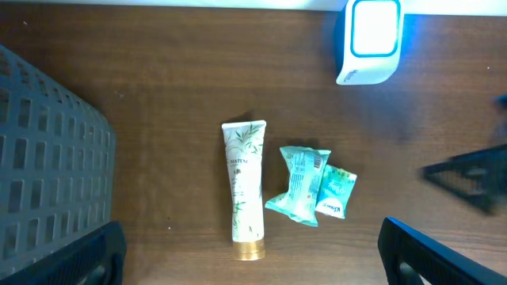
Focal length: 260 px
Is the teal packet at (x=293, y=203) leftward or rightward of the gripper?
A: right
B: left
A
Is the tube at (x=243, y=134) still farther away than 15 cm along the line the tool tip is pointing?
A: Yes
B: No
A
How deep is the teal packet at (x=293, y=203) relative to the fingertips, in the gripper's pointing direction?
A: 7 cm
B: 10 cm
C: 16 cm
D: 23 cm
D
Is the tube at (x=243, y=134) left or right of the gripper, and by how much, in cm? Roughly is fine.
Left: 2 cm.
